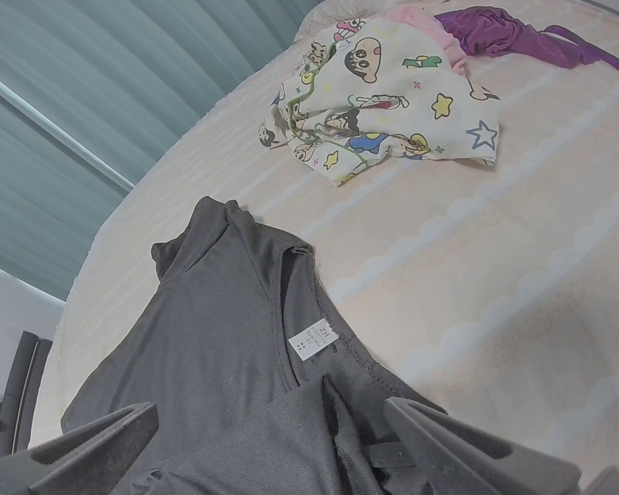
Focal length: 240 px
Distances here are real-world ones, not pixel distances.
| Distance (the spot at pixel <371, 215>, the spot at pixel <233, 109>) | 75 centimeters |
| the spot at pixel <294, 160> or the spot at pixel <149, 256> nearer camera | The spot at pixel <294, 160> |
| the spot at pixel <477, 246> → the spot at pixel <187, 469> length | 29 centimeters |
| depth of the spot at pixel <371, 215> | 22 centimeters |
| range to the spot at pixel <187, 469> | 14 centimeters |
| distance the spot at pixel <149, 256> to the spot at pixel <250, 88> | 71 centimeters |
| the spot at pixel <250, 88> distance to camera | 81 centimeters |
